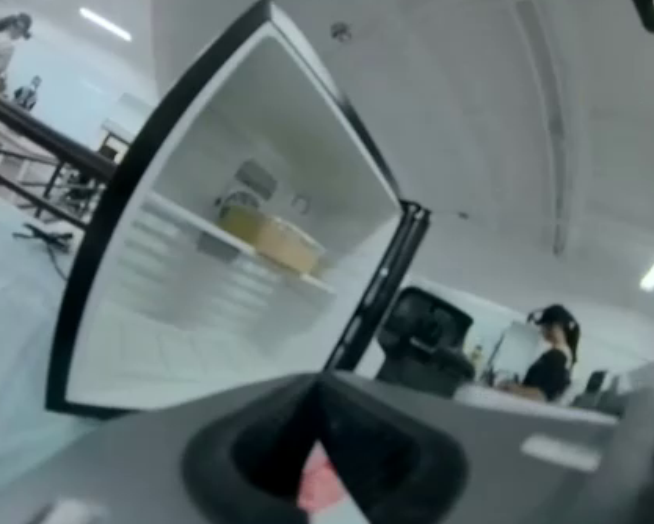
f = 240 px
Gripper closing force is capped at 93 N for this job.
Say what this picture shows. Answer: A tilted view from a gripper camera shows an open, white-lined cabinet that looks like a small fridge, with a yellowish item on its shelf and people in the room around it.
What's the distance from my viewpoint to point (x=126, y=345)? Answer: about 24.8cm
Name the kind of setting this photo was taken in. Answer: It was taken in an indoor room with pale walls and bright ceiling lights.
How far from the camera would you say the container at (x=272, y=234) is? Answer: about 28.2cm
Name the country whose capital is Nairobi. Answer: Nairobi is the capital of Kenya.
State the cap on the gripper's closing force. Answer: 93 N
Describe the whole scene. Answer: A dark-edged cabinet with a white interior, resembling a small fridge, stands open with a yellowish item on a shelf inside. Dark gripper fingers are at the bottom of the view, with something pinkish-red visible between them. A person in a dark cap and dark top is on the right, and another person is at the top left.
